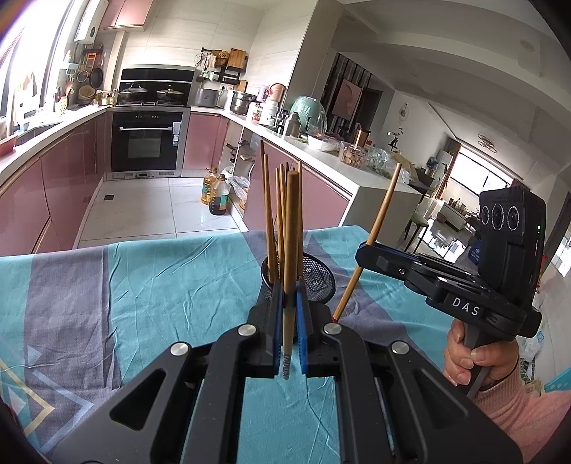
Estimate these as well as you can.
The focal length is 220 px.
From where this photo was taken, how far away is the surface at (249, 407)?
That's 181 millimeters.

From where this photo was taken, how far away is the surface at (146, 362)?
That's 180 millimeters.

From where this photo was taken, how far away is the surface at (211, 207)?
That's 1805 millimeters.

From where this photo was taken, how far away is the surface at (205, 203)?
That's 1890 millimeters.

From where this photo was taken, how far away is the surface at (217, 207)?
That's 1806 millimeters.

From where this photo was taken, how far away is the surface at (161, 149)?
That's 1911 millimeters.

